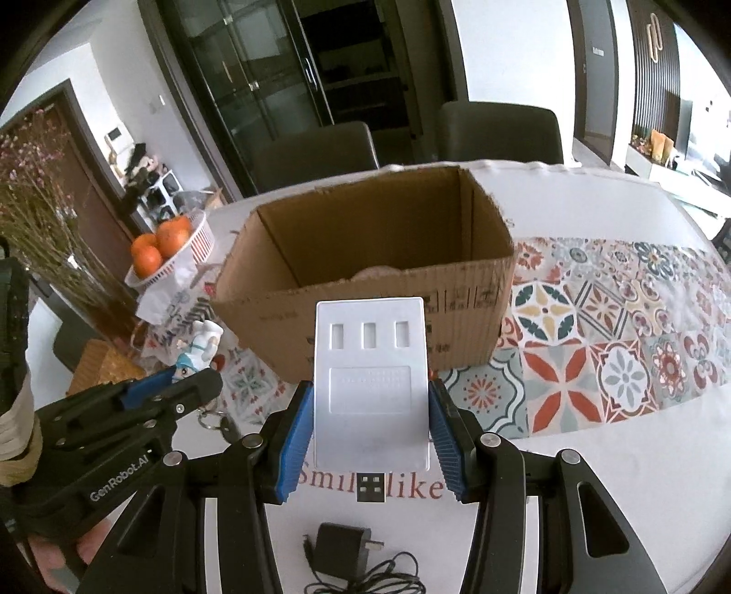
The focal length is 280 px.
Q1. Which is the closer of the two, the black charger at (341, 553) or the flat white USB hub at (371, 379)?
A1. the flat white USB hub

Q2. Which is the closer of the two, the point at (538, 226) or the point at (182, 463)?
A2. the point at (182, 463)

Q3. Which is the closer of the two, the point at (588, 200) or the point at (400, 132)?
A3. the point at (588, 200)

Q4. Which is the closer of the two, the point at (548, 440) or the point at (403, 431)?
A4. the point at (403, 431)

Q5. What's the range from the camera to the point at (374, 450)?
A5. Close to 10.1 cm.

